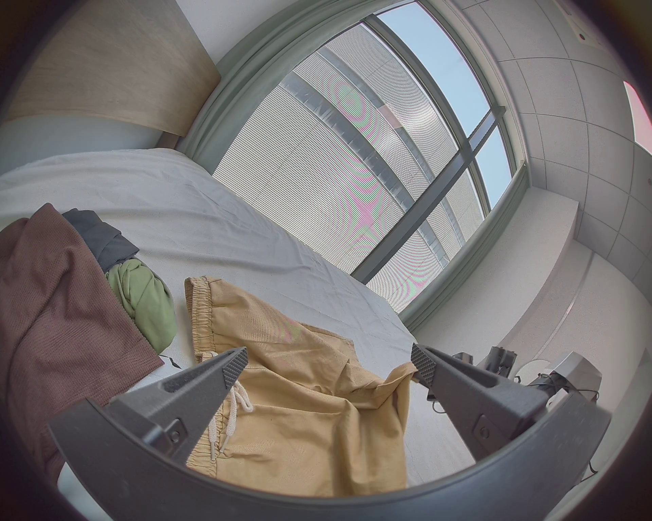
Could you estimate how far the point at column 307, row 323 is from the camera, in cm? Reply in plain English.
The estimated depth of the point at column 307, row 323 from the camera is 43.8 centimetres.
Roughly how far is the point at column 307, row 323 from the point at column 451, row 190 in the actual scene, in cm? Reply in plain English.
The 3D distance between the point at column 307, row 323 and the point at column 451, row 190 comes to 174.0 centimetres.
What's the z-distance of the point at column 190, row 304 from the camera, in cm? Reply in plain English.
The range from the camera to the point at column 190, row 304 is 22.9 centimetres.
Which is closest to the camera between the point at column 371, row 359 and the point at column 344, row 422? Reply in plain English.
Comparing the point at column 371, row 359 with the point at column 344, row 422, the nearer to the camera is the point at column 344, row 422.
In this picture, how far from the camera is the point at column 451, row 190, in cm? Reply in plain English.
The camera sees the point at column 451, row 190 at a depth of 136.2 centimetres.
